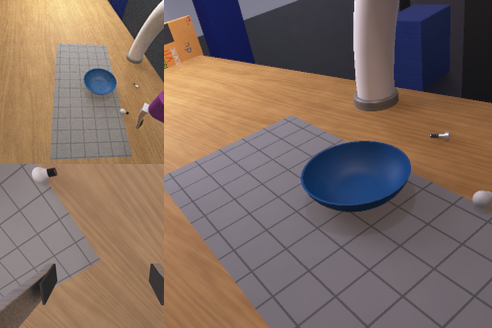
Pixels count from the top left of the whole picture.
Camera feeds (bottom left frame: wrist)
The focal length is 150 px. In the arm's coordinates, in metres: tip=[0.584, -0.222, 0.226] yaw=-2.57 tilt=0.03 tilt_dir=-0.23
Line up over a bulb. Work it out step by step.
Bulb: at (43, 174)
Where the gripper would land: (104, 238)
Gap right in the picture ≈ -0.090 m
Gap up in the picture ≈ 0.102 m
Picture right, in the arm's axes = (cos(yaw), sin(yaw)) = (cos(-2.57), sin(-2.57)) = (-0.841, -0.541)
Picture up, in the arm's axes = (-sin(yaw), cos(yaw)) = (0.541, -0.841)
Move = gap right * picture right + gap up * picture up = -0.090 * (-0.841, -0.541) + 0.102 * (0.541, -0.841) = (0.131, -0.037) m
Target = tip + move = (0.584, -0.222) + (0.131, -0.037) = (0.715, -0.259) m
Length of the move = sqrt(0.131^2 + (-0.037)^2) = 0.136 m
Lined up to begin with (within 0.02 m)? 0.136 >= 0.02, so no
